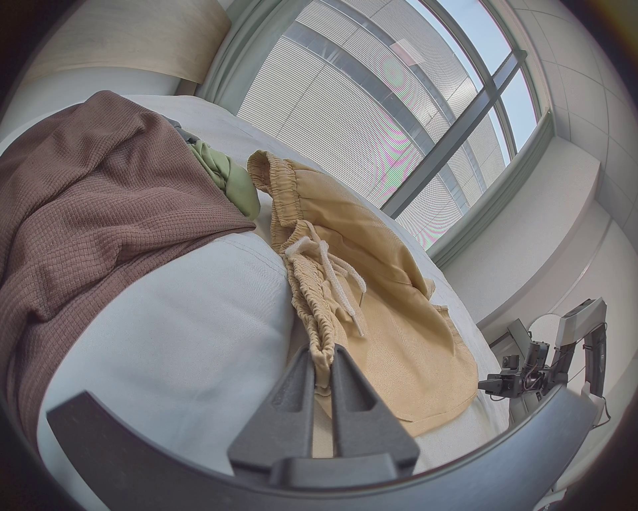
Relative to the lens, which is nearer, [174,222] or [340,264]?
[174,222]

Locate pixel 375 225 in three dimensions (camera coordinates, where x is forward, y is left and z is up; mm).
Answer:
(201, -69, 36)

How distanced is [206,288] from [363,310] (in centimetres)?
16.2

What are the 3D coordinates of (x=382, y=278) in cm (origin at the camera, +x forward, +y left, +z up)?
(23.4, -9.0, -3.2)

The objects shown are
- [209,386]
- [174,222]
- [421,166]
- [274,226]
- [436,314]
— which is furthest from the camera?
[421,166]

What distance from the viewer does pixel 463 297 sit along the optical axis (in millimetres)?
1501

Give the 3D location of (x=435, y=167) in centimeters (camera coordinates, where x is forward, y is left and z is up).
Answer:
(111.1, -92.5, 69.5)

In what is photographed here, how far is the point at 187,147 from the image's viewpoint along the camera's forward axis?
0.418ft

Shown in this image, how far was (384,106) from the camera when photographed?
2.953 ft

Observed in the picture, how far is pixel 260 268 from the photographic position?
0.120 metres

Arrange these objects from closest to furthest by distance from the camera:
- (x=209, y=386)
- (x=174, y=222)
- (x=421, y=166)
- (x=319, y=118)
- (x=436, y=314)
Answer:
(x=209, y=386) → (x=174, y=222) → (x=436, y=314) → (x=319, y=118) → (x=421, y=166)

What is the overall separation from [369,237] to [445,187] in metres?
1.647

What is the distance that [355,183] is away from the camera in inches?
49.62

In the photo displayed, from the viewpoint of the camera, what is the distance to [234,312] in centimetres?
9.1

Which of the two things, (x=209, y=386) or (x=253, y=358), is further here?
(x=253, y=358)

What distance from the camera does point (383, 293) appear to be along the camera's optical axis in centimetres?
24.0

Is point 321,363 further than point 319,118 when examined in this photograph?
No

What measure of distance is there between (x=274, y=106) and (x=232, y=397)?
124.7 centimetres

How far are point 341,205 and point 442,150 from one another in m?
1.526

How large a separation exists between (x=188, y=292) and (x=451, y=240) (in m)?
2.058

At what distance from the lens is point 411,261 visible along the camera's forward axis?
0.758ft

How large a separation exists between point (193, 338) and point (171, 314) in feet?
0.049

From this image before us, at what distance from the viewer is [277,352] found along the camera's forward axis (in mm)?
100
